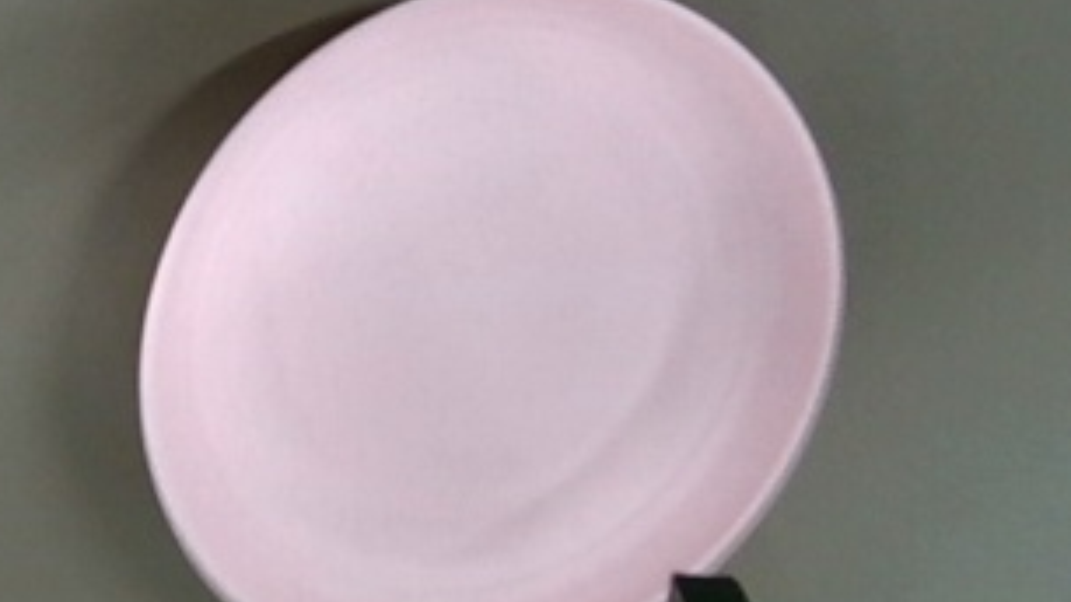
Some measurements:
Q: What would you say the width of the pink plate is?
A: 203 mm
